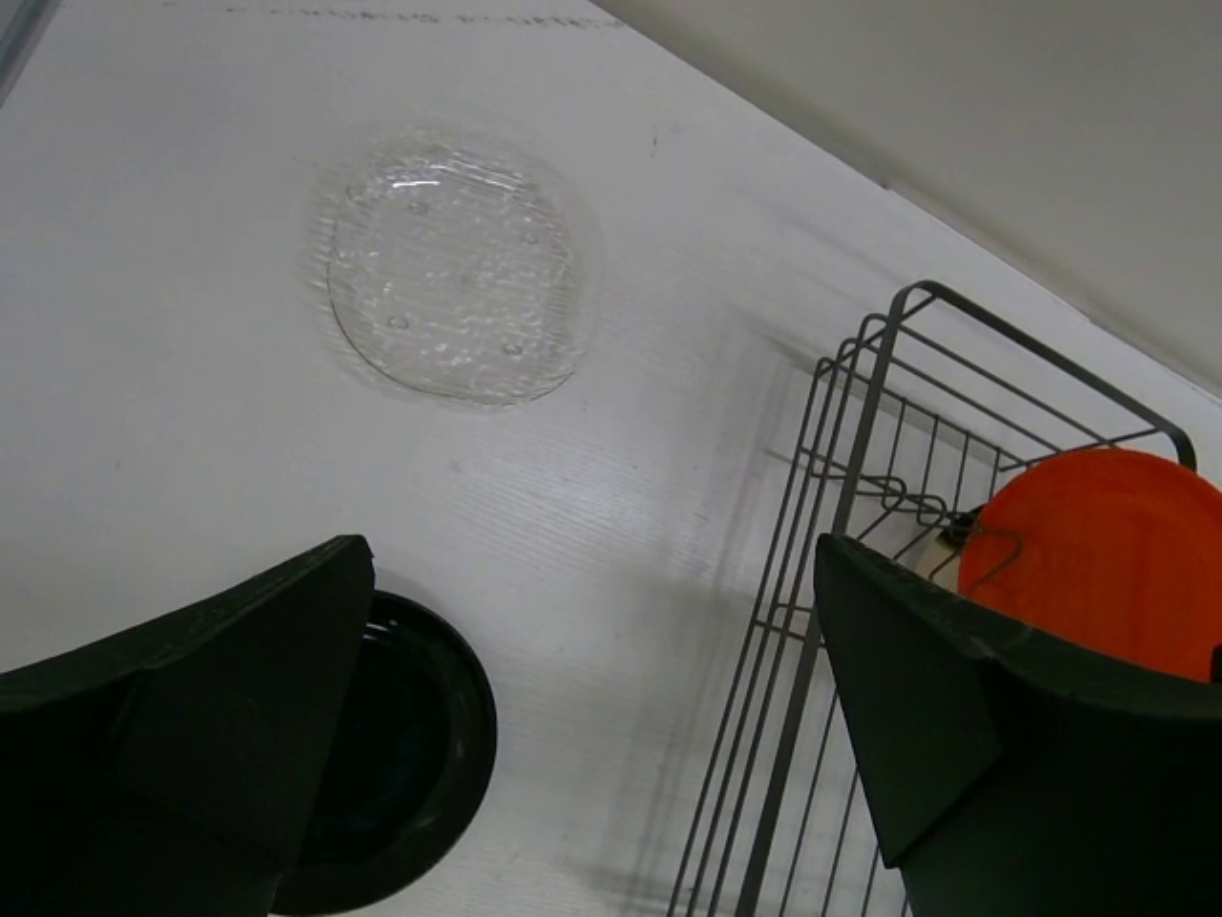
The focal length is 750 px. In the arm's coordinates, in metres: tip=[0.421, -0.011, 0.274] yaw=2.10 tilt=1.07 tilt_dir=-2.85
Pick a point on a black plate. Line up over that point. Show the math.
Black plate: at (413, 753)
Spot straight below the gripper: (411, 565)
Error right in the picture ≈ 0.002 m
Error up in the picture ≈ -0.093 m
Picture right, in the arm's axes = (cos(yaw), sin(yaw)) = (cos(2.10), sin(2.10)) = (-0.505, 0.863)
Picture up, in the arm's axes = (-sin(yaw), cos(yaw)) = (-0.863, -0.505)
Move = error right * picture right + error up * picture up = 0.002 * (-0.505, 0.863) + (-0.093) * (-0.863, -0.505) = (0.079, 0.049) m
Goal = tip + move = (0.421, -0.011) + (0.079, 0.049) = (0.500, 0.038) m
Length of the move = sqrt(0.079^2 + 0.049^2) = 0.093 m
Lined up to begin with (within 0.02 m)? 0.093 >= 0.02, so no
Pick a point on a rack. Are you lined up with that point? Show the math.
Rack: at (913, 428)
Spot straight below the gripper: (411, 565)
Error right in the picture ≈ 0.339 m
Error up in the picture ≈ 0.092 m
Picture right, in the arm's axes = (cos(yaw), sin(yaw)) = (cos(2.10), sin(2.10)) = (-0.505, 0.863)
Picture up, in the arm's axes = (-sin(yaw), cos(yaw)) = (-0.863, -0.505)
Move = error right * picture right + error up * picture up = 0.339 * (-0.505, 0.863) + 0.092 * (-0.863, -0.505) = (-0.251, 0.246) m
Goal = tip + move = (0.421, -0.011) + (-0.251, 0.246) = (0.170, 0.235) m
Length of the move = sqrt((-0.251)^2 + 0.246^2) = 0.351 m
Lined up (within 0.02 m)? 0.351 >= 0.02, so no
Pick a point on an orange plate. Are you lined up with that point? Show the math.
Orange plate: at (1114, 572)
Spot straight below the gripper: (411, 565)
Error right in the picture ≈ 0.343 m
Error up in the picture ≈ -0.008 m
Picture right, in the arm's axes = (cos(yaw), sin(yaw)) = (cos(2.10), sin(2.10)) = (-0.505, 0.863)
Picture up, in the arm's axes = (-sin(yaw), cos(yaw)) = (-0.863, -0.505)
Move = error right * picture right + error up * picture up = 0.343 * (-0.505, 0.863) + (-0.008) * (-0.863, -0.505) = (-0.166, 0.300) m
Goal = tip + move = (0.421, -0.011) + (-0.166, 0.300) = (0.255, 0.289) m
Length of the move = sqrt((-0.166)^2 + 0.300^2) = 0.343 m
Lined up (within 0.02 m)? 0.343 >= 0.02, so no
